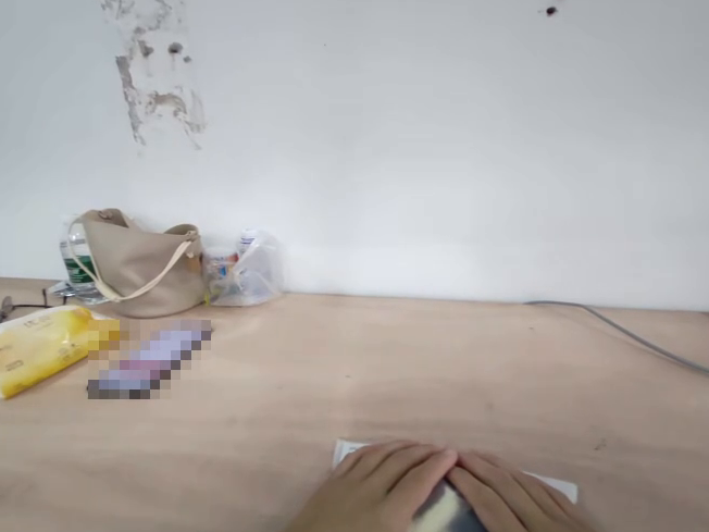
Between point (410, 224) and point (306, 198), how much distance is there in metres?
0.281

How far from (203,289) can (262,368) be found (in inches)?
10.37

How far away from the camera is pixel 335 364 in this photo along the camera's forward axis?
0.466 metres

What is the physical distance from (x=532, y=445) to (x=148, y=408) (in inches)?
15.59

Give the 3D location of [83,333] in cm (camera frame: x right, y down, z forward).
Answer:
(-37.6, 12.3, 47.7)

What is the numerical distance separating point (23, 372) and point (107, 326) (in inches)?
4.51

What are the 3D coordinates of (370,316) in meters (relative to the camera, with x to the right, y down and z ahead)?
(0.026, 0.113, 0.600)

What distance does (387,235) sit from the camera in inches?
34.22

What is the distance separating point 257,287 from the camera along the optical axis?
59.2cm

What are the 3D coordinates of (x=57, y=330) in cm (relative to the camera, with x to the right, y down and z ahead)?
(-39.4, 11.3, 45.4)

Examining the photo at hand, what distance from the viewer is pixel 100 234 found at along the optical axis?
51.8 centimetres

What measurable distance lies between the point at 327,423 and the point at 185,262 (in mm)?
463

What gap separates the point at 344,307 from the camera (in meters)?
0.642

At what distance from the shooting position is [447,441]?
0.357 meters

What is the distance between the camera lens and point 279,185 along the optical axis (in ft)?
2.820

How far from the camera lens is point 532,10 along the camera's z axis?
99.1 centimetres

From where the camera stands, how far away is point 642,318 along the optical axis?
588mm
